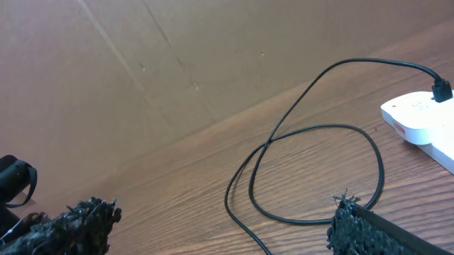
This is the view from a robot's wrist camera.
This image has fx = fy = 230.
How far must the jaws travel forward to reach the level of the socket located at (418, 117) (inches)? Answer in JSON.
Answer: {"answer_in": 6.4}
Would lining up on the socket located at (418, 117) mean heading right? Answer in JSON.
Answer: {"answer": true}
